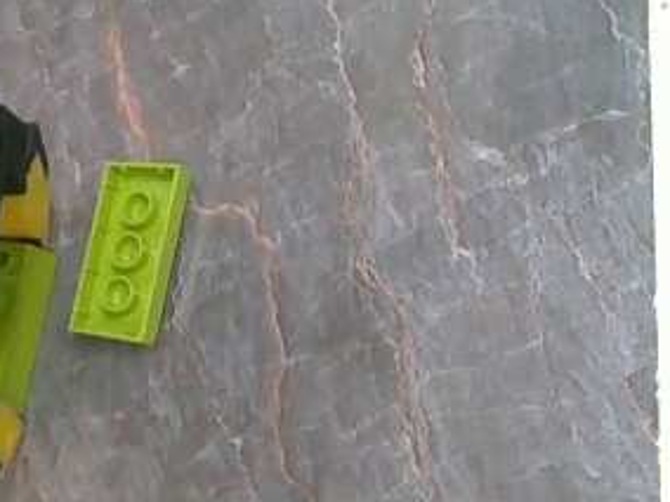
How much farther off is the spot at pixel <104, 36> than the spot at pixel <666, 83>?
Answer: 7.7 cm
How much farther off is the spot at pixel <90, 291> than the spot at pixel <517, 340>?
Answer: 4.3 cm
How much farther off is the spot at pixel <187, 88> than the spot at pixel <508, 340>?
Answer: 6.2 cm
